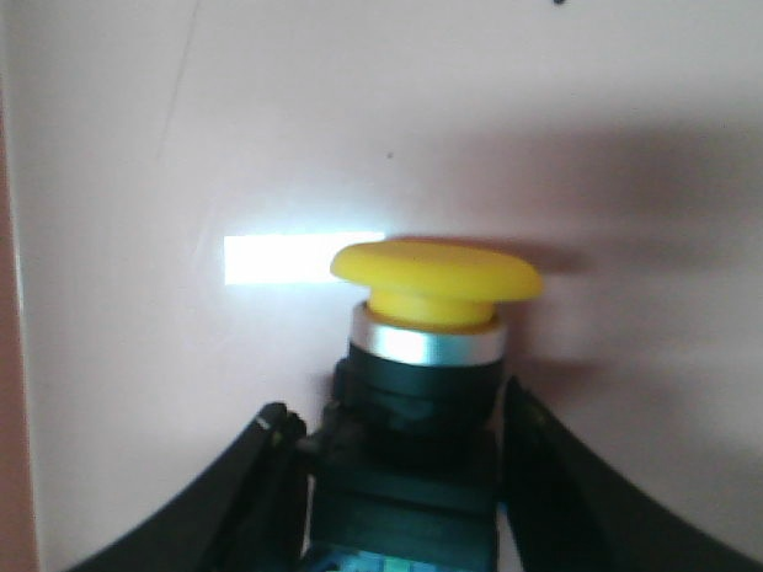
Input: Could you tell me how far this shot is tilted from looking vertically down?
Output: 10°
